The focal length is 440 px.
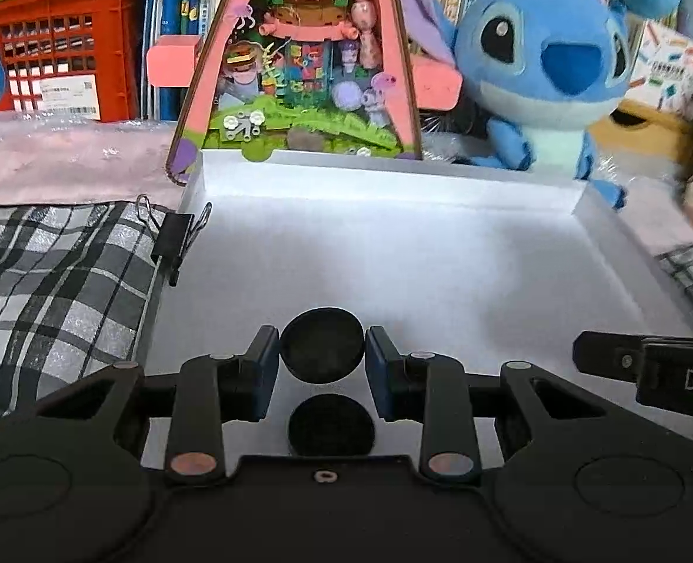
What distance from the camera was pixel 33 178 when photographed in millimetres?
254

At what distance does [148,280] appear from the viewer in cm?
21.0

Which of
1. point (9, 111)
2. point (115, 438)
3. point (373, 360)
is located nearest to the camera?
point (115, 438)

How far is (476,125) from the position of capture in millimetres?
394

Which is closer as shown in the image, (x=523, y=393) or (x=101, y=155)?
(x=523, y=393)

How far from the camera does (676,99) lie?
374 mm

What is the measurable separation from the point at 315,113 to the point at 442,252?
12.3cm

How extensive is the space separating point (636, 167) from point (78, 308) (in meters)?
0.522

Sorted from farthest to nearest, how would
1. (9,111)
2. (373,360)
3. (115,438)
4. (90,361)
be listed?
(9,111)
(90,361)
(373,360)
(115,438)

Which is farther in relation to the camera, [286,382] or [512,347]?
[512,347]

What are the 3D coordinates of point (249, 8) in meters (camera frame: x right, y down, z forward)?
(-0.055, -0.155, 0.211)

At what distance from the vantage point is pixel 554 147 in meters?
0.300

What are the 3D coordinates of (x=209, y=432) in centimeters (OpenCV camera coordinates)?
(-2.3, 2.6, 7.0)

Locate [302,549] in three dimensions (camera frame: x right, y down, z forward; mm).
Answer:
(-5, 34, 47)

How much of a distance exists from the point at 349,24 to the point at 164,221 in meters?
0.165

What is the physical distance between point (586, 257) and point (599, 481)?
0.271m

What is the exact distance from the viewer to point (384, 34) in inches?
9.03

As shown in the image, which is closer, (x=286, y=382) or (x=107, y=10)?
(x=286, y=382)

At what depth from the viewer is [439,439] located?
70mm

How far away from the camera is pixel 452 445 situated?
0.222 feet

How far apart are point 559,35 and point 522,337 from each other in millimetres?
195

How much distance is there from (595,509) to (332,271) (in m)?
0.197

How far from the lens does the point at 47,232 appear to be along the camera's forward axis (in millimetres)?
220
